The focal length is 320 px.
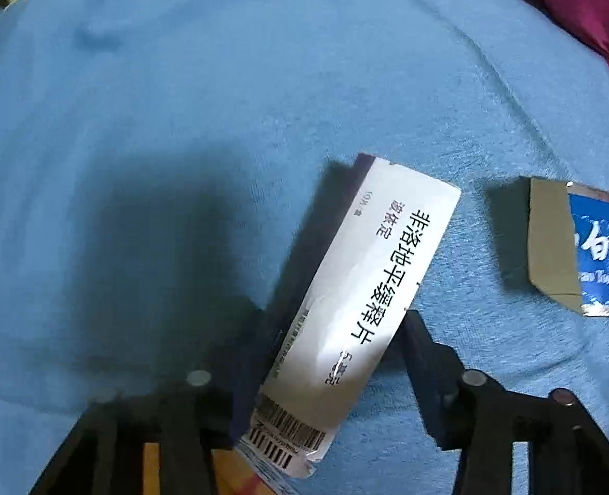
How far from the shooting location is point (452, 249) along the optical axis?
13.2cm

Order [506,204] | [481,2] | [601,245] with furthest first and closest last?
[481,2]
[506,204]
[601,245]

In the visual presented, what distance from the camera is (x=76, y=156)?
171mm

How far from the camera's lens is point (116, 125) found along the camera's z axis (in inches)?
6.87

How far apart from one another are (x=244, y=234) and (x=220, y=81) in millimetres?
106

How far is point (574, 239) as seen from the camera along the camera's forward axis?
0.09 meters

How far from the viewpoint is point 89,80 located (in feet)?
0.65

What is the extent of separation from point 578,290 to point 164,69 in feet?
0.89

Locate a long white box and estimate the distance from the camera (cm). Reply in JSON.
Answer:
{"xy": [374, 280], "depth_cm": 10.3}

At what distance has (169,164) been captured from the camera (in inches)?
6.29

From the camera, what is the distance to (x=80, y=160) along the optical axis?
16.9 cm

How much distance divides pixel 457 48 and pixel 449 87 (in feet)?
0.14

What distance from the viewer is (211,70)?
7.08 inches

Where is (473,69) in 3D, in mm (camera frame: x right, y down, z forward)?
(106, -115, 160)

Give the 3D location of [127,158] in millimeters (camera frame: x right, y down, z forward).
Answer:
(-107, -52, 165)

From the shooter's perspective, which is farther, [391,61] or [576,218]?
[391,61]

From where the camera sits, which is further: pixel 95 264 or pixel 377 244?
pixel 95 264

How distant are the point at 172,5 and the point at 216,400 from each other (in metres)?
0.32
